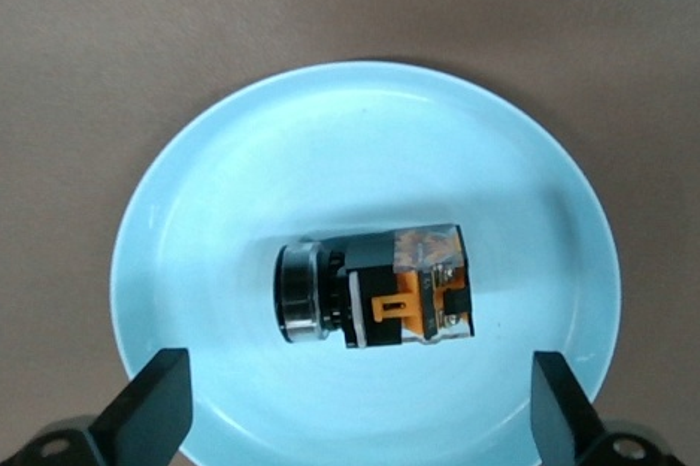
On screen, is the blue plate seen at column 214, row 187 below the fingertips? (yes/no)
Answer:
no
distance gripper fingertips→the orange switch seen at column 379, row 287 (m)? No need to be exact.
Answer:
0.03 m
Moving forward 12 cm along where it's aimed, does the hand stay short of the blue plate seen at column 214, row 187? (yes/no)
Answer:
no
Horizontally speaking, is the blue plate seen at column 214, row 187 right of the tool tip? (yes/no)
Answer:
no
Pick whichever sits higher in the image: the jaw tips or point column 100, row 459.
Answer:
the jaw tips
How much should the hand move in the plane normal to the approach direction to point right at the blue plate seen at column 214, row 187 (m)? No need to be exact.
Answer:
left: 0.06 m, then up: 0.05 m
